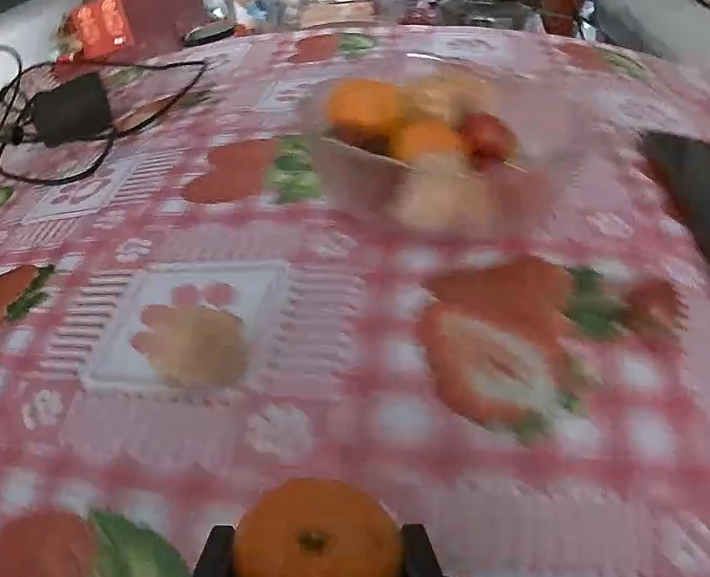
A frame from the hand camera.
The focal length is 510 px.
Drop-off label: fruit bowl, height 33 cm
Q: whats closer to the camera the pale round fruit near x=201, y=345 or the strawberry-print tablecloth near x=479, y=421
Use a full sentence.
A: The nearer to the camera, of the pale round fruit near x=201, y=345 and the strawberry-print tablecloth near x=479, y=421, is the strawberry-print tablecloth.
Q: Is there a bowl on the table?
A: Yes, a clear one.
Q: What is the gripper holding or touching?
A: An orange, round citrus fruit is between its jaws.
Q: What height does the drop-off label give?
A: The label gives a height of 33 cm.
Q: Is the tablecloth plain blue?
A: No, it isn't.
